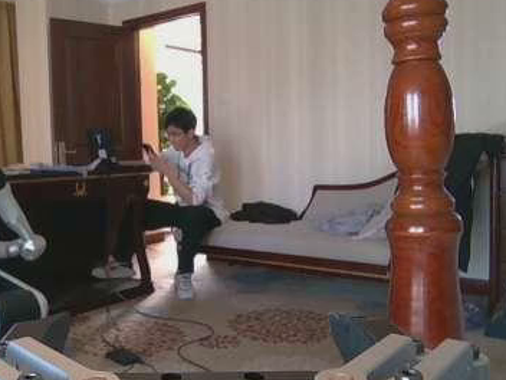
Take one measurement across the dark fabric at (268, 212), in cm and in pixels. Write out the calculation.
True size ≈ 42.9 cm
Endpoints: (238, 210), (297, 215)
Size in the image = √((297 − 238)² + (215 − 210)²) = 59 px
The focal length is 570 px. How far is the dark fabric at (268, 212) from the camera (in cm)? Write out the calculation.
Depth = focal length × true size ÷ size in the image = 570 × 42.9 ÷ 59 = 414.5 cm
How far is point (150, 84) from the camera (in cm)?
532.8
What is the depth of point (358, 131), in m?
3.825
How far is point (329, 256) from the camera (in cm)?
319.7
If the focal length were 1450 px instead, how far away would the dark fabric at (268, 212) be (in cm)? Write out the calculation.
Depth = focal length × true size ÷ size in the image = 1450 × 42.9 ÷ 59 = 1054.3 cm
